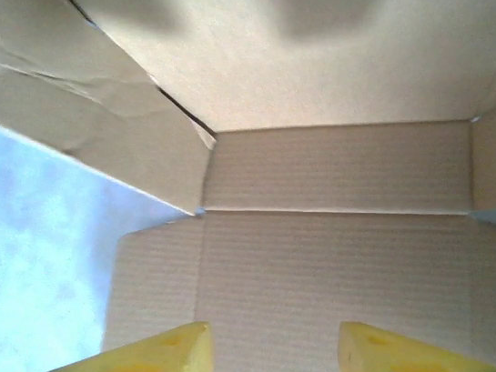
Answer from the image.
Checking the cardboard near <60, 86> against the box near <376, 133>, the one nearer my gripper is the cardboard.
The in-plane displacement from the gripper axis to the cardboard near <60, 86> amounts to 7.4 cm to the left and 5.6 cm up.
